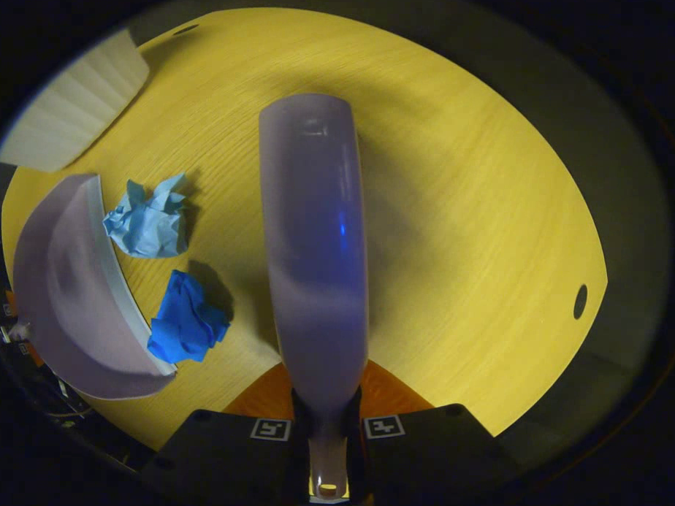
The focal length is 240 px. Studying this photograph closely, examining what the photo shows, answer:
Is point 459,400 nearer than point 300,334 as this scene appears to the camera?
No

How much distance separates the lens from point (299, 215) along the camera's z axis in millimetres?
75

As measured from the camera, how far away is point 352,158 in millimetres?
77

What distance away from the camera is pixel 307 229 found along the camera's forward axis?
7.5cm

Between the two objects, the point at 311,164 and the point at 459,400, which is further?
the point at 459,400

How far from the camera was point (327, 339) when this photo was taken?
8.2cm

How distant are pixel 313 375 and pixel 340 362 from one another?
0.53 inches

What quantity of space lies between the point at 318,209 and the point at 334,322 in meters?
0.04

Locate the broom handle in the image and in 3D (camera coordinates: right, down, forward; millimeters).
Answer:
(314, 246), at (-8, -2, 76)

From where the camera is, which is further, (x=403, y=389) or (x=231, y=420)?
(x=403, y=389)

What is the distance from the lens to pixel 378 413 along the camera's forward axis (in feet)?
0.22

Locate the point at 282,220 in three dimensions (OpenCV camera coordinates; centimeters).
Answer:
(-1.9, -1.2, 7.7)

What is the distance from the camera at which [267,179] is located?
0.253 feet

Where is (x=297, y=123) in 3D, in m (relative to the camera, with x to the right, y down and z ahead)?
(-0.013, -0.051, 0.069)

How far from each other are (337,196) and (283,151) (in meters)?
0.03

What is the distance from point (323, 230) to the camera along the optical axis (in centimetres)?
7.6

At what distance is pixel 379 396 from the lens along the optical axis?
0.08m

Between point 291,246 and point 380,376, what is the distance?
80 millimetres
